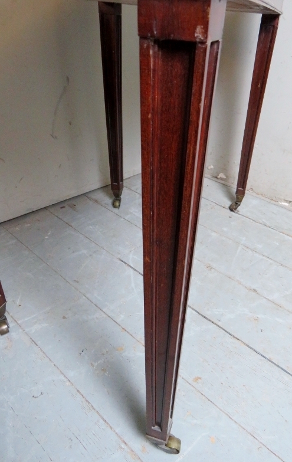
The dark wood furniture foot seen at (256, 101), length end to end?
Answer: 56 centimeters
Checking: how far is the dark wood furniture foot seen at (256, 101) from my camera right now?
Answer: 135 centimeters
